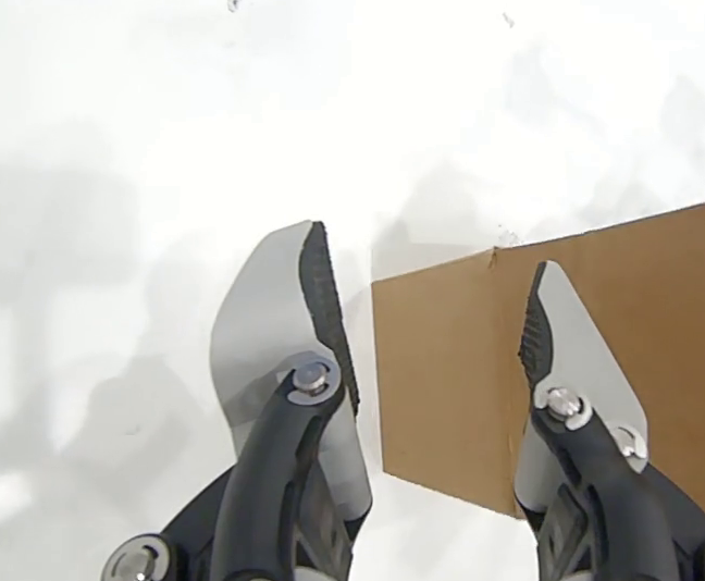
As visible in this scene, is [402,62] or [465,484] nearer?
[465,484]

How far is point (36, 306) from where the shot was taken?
0.549 feet

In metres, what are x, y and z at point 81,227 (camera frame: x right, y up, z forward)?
(-0.084, 0.020, 0.175)

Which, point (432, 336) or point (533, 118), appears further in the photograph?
point (533, 118)

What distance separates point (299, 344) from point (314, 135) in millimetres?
138

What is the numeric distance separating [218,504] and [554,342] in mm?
65

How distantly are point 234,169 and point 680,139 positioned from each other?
35.6cm

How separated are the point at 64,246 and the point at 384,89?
14.5 cm

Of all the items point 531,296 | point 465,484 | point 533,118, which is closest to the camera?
point 531,296

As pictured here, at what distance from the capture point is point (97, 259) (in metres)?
0.18

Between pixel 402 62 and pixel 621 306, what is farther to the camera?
pixel 402 62

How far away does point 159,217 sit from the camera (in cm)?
18.6

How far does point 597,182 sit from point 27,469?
12.39 inches

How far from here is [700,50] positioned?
0.41 meters

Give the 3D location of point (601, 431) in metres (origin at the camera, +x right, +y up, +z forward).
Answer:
(0.040, -0.023, 0.079)

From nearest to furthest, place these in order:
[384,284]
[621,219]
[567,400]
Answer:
[567,400] → [384,284] → [621,219]

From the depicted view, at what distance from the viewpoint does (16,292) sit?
165 millimetres

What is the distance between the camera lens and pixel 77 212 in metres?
0.17

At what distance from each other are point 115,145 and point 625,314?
166mm

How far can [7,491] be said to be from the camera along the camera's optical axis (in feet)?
0.52

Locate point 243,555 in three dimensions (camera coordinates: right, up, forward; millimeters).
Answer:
(-13, -33, 67)

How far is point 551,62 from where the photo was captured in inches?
11.87

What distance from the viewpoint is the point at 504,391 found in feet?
0.50
